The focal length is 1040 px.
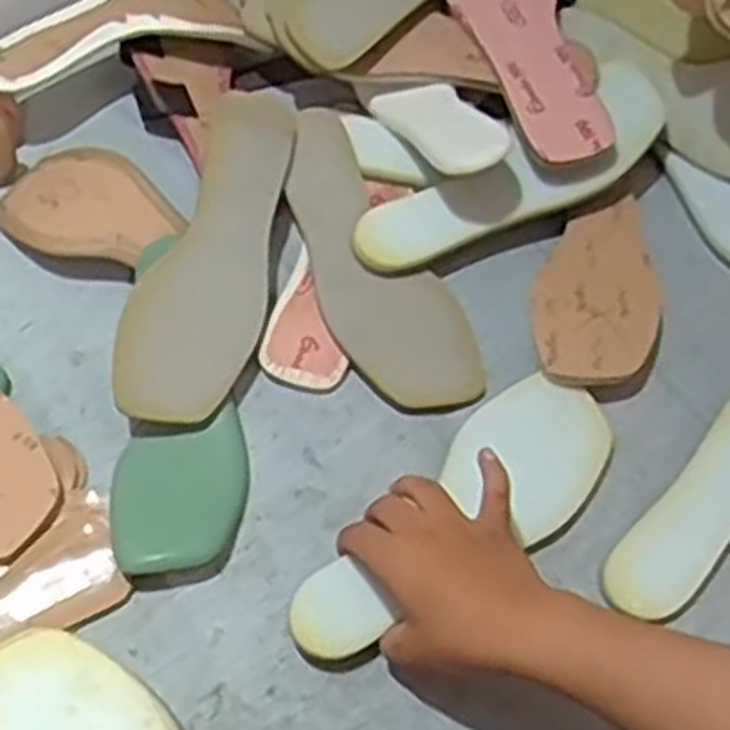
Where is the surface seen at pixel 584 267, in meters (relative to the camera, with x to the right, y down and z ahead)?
(0.144, -0.063, 0.710)

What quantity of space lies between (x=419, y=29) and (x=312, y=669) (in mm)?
460

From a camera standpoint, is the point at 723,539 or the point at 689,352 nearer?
the point at 723,539

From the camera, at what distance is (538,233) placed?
74.9cm

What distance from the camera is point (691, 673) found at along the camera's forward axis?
1.490ft

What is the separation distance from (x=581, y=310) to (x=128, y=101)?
0.376 meters

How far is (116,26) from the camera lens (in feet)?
2.509

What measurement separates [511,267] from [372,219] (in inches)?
3.96

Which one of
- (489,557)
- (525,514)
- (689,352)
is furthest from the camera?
(689,352)

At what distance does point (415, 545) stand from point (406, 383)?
166 millimetres

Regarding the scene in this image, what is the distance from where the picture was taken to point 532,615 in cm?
50.0

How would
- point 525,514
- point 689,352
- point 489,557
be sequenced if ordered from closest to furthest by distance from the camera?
point 489,557, point 525,514, point 689,352

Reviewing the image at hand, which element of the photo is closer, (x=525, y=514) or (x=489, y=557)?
(x=489, y=557)

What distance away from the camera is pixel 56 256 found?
725 mm

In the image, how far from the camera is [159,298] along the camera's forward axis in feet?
2.163

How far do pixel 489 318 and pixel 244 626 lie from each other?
0.860ft

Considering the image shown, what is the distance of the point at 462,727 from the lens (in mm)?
578

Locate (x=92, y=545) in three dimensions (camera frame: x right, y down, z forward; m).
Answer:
(-0.163, 0.108, 0.607)

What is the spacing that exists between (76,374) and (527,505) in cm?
30.8

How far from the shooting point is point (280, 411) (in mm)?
678

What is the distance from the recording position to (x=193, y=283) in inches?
26.39

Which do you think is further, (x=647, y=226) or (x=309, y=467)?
(x=647, y=226)

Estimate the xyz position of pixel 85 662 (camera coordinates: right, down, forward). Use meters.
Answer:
(-0.146, 0.156, 0.525)
